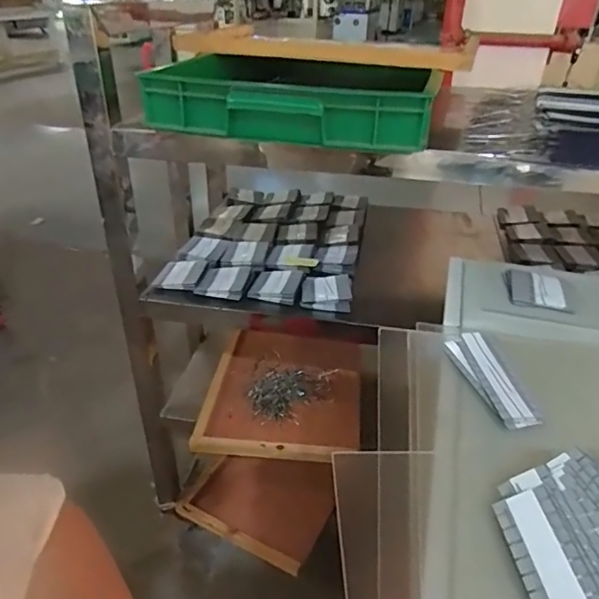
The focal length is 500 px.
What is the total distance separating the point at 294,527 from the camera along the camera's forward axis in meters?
1.059

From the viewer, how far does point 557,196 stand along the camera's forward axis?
45.06 inches

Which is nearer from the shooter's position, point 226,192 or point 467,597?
point 467,597

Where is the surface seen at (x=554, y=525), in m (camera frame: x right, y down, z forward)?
(0.174, 0.155, 0.340)

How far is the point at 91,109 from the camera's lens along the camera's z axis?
0.670 m

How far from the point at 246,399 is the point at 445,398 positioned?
57.2 centimetres

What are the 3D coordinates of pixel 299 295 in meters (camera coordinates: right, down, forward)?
(-0.001, -0.006, 0.809)

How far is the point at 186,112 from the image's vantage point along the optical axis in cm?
63.5

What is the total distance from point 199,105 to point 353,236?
0.435 metres

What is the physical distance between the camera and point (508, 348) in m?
0.553

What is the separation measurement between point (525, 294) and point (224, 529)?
75.1cm

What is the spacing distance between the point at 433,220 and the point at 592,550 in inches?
32.14

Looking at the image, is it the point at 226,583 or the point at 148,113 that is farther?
the point at 226,583

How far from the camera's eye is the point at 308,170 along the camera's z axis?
1225 millimetres

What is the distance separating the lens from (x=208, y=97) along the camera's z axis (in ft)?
1.997

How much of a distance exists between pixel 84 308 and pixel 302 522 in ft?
4.051

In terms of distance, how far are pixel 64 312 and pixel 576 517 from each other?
6.087 ft

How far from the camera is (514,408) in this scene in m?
0.458

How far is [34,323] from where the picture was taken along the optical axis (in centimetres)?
181.6

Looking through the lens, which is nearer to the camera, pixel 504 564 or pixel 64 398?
pixel 504 564

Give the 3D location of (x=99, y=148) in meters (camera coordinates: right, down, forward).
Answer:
(-0.284, -0.214, 0.707)

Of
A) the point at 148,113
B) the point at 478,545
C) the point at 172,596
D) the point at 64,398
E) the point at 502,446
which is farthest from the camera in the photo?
the point at 64,398

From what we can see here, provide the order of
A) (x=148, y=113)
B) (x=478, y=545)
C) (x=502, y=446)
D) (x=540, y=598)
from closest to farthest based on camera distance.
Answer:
(x=540, y=598)
(x=478, y=545)
(x=502, y=446)
(x=148, y=113)
